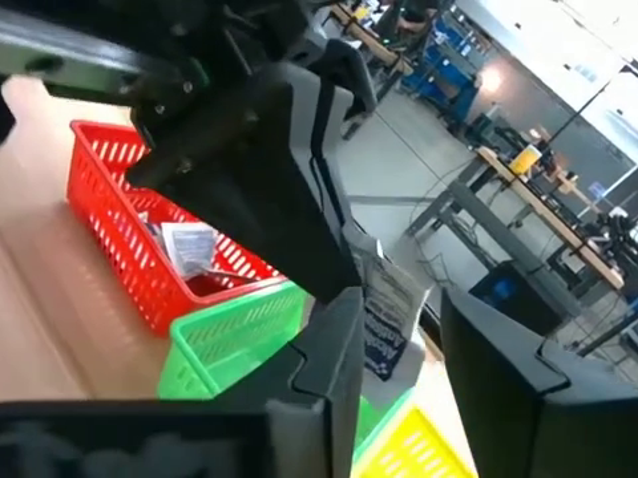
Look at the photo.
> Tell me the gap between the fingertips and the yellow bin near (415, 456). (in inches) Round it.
9
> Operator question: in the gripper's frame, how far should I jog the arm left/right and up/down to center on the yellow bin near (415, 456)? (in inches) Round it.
right 1, down 8
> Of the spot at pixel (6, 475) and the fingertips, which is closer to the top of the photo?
The fingertips
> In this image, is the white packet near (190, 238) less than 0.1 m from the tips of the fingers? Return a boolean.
False
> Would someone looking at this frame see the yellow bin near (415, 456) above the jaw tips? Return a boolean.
False
